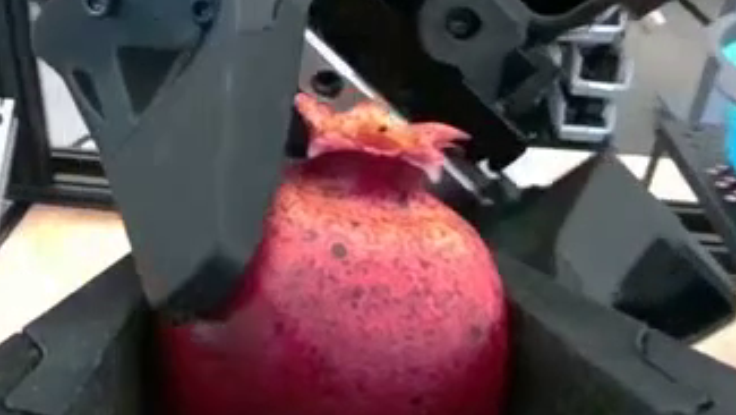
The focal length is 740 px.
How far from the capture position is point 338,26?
0.15 metres

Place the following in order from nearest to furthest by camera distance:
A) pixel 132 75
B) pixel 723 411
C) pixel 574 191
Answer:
pixel 723 411 → pixel 132 75 → pixel 574 191

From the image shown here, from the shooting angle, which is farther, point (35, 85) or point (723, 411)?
point (35, 85)

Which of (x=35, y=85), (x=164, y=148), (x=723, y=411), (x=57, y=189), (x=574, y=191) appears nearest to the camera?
(x=723, y=411)

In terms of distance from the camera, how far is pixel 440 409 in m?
0.08

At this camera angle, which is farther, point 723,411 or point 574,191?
point 574,191

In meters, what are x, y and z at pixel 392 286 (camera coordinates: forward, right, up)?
(0.080, 0.002, -0.008)

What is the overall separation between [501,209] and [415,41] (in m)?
0.04

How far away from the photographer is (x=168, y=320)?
0.08 m

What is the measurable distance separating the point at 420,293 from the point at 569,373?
16 mm

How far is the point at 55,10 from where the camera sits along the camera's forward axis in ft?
0.39

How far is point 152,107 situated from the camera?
9.8 cm

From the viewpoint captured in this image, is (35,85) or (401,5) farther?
(35,85)

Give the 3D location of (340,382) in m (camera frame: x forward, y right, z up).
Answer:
(0.077, -0.003, -0.018)

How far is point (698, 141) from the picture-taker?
0.52 metres

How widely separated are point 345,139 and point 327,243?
1.6 cm

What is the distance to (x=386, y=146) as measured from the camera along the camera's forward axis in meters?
0.09

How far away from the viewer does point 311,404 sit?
77mm

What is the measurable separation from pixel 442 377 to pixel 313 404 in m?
0.01

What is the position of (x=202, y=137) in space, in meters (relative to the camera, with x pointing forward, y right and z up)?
(0.085, -0.020, 0.008)

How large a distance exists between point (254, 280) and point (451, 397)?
0.078ft

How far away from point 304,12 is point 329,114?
0.054 feet

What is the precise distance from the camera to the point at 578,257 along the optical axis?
134 millimetres
